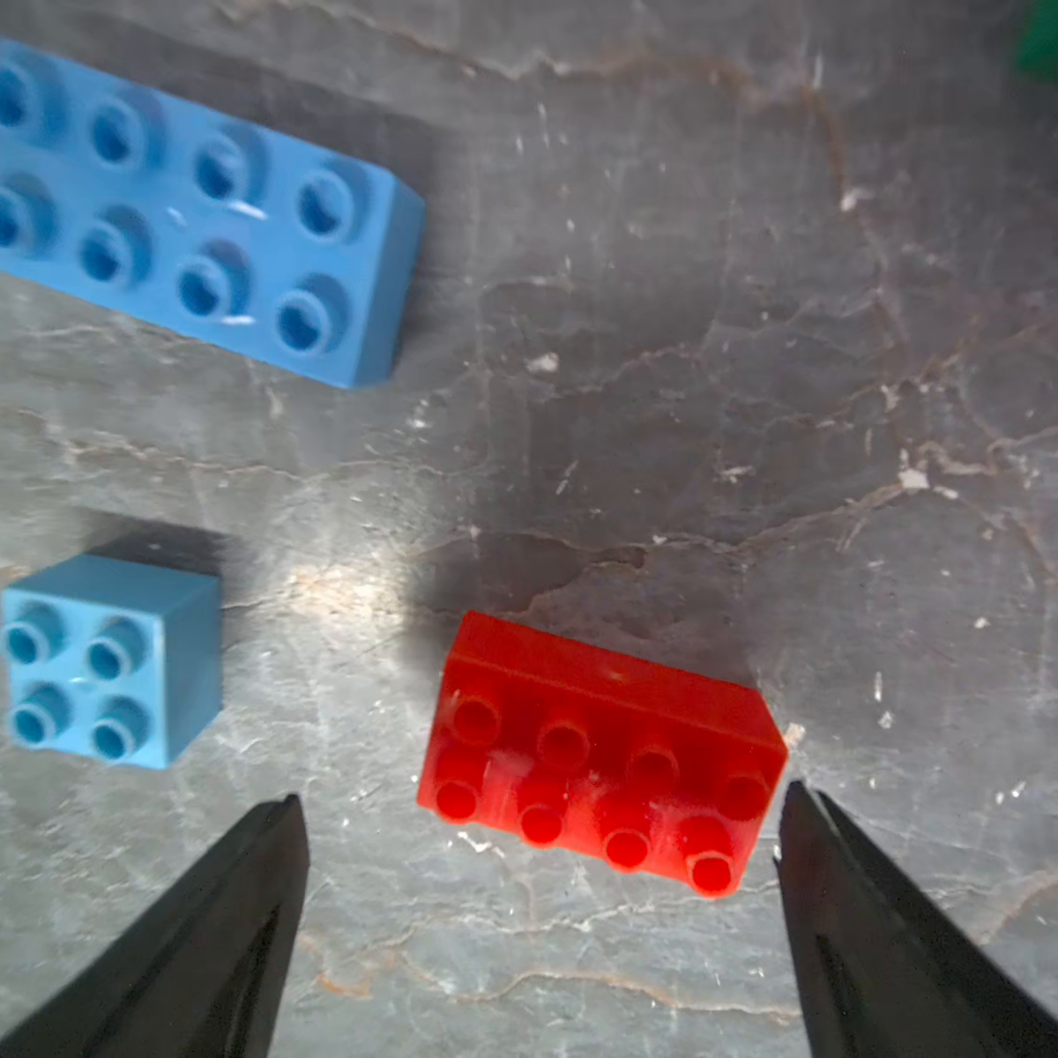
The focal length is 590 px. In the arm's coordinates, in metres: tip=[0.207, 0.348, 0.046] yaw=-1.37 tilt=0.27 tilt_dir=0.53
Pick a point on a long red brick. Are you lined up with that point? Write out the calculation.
Long red brick: pixel (601, 751)
Going straight down, the gripper lands at: (567, 795)
Offset right in the image ≈ 0.006 m
Offset up in the image ≈ 0.008 m
Image right, in the arm's axes = (cos(yaw), sin(yaw)) = (cos(-1.37), sin(-1.37)) = (0.199, -0.980)
Image up, in the arm's axes = (-sin(yaw), cos(yaw)) = (0.980, 0.199)
Move = offset right · image right + offset up · image up = 0.006 · (0.199, -0.980) + 0.008 · (0.980, 0.199) = (0.009, -0.004) m
Target = tip + move = (0.207, 0.348) + (0.009, -0.004) = (0.216, 0.344) m
Distance to move = √(0.009² + (-0.004)²) = 0.010 m
Lined up (within 0.02 m)? 0.010 < 0.02, so yes
